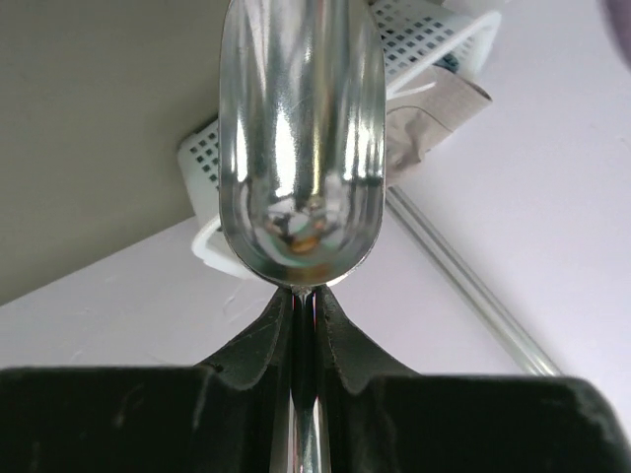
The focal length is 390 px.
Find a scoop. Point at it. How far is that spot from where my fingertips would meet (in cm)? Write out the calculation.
Where the fingertips would meet: pixel (305, 292), depth ~ 14.9 cm
Scoop: pixel (303, 83), depth ~ 10.5 cm
Forward = object depth - fingertip depth = 10.5 - 14.9 = -4.4 cm
Right of the fingertips ~ 0.0 cm
Down from the fingertips ~ -6.3 cm
Straight-line distance = sqrt(forward**2 + right**2 + down**2) = sqrt((-4.4)**2 + 0.0**2 + (-6.3)**2) = 7.7 cm
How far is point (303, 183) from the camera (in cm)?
11.0
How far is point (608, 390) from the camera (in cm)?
55.6
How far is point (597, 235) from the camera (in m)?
0.47
